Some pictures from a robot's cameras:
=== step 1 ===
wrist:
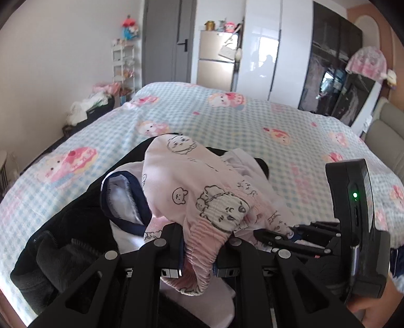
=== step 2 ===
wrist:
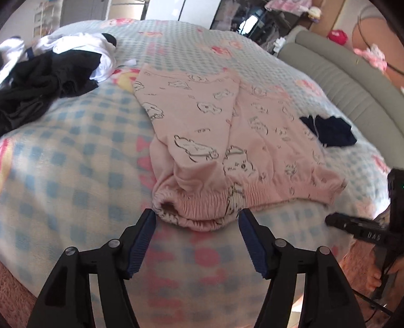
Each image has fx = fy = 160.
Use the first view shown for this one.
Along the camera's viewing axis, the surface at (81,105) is 121.1 centimetres out.
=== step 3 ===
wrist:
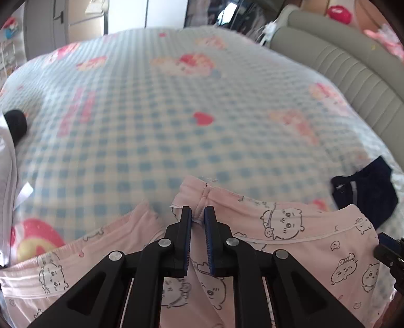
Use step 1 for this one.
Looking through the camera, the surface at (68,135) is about 121.5 centimetres away.
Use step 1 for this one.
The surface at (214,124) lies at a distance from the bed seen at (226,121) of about 6.0 centimetres.
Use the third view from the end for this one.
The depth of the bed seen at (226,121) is 69.1 centimetres.
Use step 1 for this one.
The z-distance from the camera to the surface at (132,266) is 6.1 centimetres.
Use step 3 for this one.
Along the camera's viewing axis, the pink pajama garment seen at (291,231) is 12.3 centimetres out.
